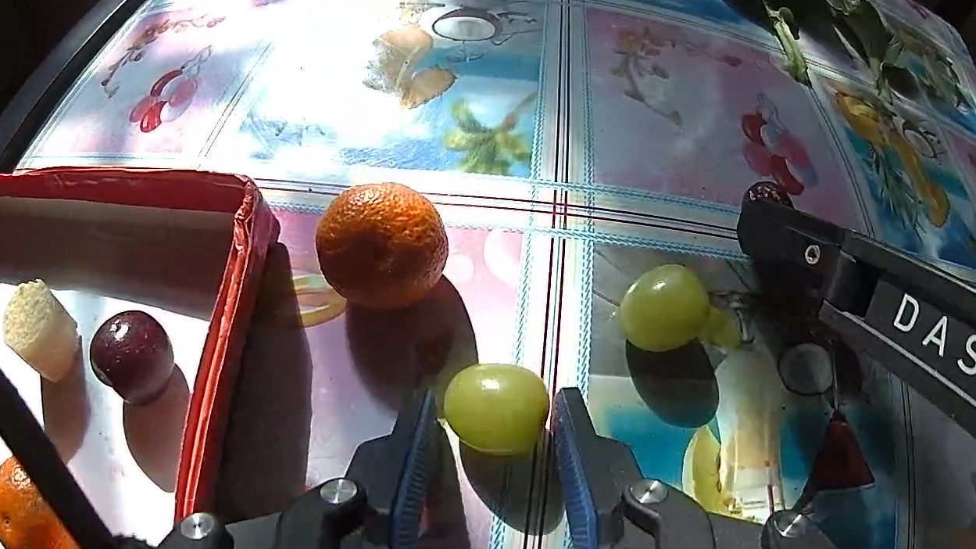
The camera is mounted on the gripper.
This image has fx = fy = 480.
Q: Estimate the width of the orange seen at <381, 244>: is it below 2 centimetres? Return JSON.
A: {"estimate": false}
Q: In the picture, would the red tray seen at <241, 279> be moved right or left to get to the green grape? Return JSON.
A: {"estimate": "right"}
Q: Within the camera frame, is the orange seen at <381, 244> situated up or down from the dark plum? Return JSON.
A: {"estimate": "up"}
Q: Moving the green grape toward the dark plum: is that a move to the left or to the right in this view? Return JSON.
A: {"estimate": "left"}
Q: In the picture, would the orange seen at <381, 244> be moved right or left to get to the dark plum? Return JSON.
A: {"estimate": "left"}
Q: can you tell me if the green grape is down or up from the orange seen at <381, 244> in the picture? Return JSON.
A: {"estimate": "down"}
